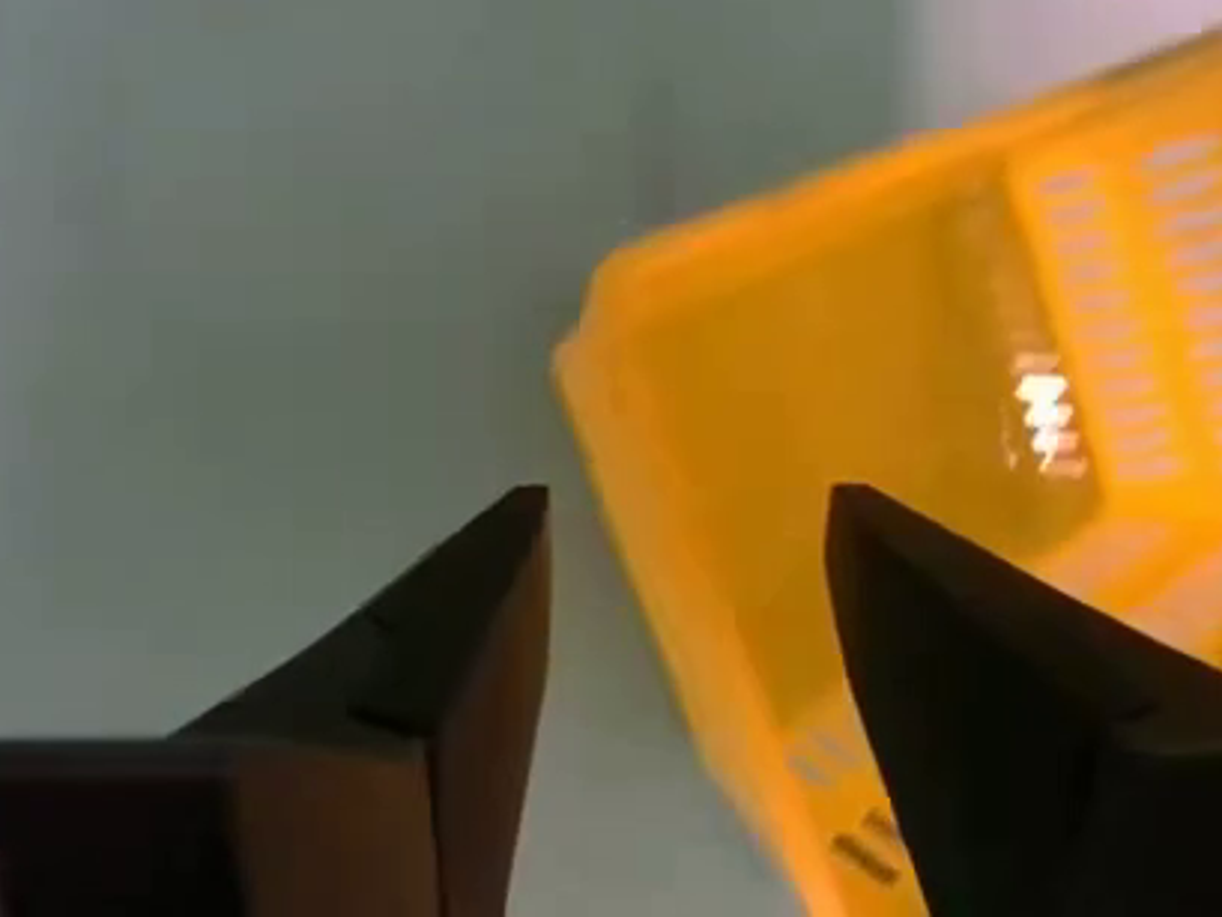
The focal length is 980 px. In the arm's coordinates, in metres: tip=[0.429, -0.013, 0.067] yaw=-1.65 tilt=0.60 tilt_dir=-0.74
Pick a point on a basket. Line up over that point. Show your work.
Basket: at (996, 330)
Where the gripper would land: (525, 519)
Offset right in the image ≈ 0.115 m
Offset up in the image ≈ 0.042 m
Image right, in the arm's axes = (cos(yaw), sin(yaw)) = (cos(-1.65), sin(-1.65)) = (-0.079, -0.997)
Image up, in the arm's axes = (-sin(yaw), cos(yaw)) = (0.997, -0.079)
Move = offset right × image right + offset up × image up = 0.115 × (-0.079, -0.997) + 0.042 × (0.997, -0.079) = (0.033, -0.118) m
New position = tip + move = (0.429, -0.013) + (0.033, -0.118) = (0.462, -0.131) m
Distance to move = √(0.033² + (-0.118)²) = 0.123 m
Already lined up (within 0.02 m)? 0.123 ≥ 0.02, so no
